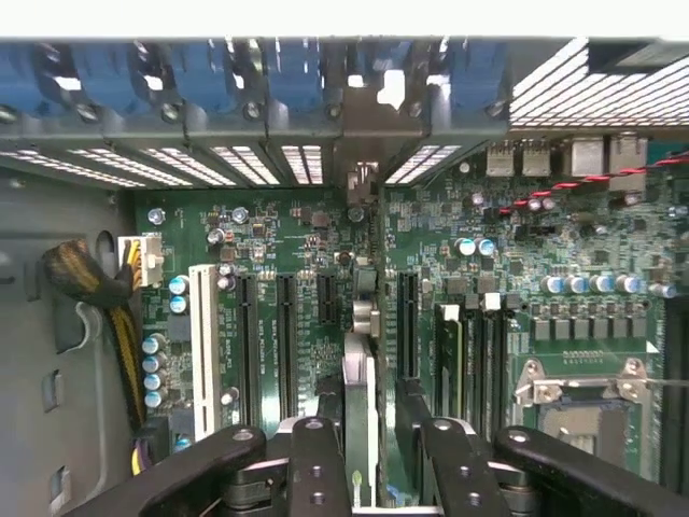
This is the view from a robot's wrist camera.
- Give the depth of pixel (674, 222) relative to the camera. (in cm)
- 22.1 centimeters.
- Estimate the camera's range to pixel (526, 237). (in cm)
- 21.8 centimeters.
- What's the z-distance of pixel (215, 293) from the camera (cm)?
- 21.0 centimeters.
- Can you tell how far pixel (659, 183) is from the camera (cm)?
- 22.0 centimeters.
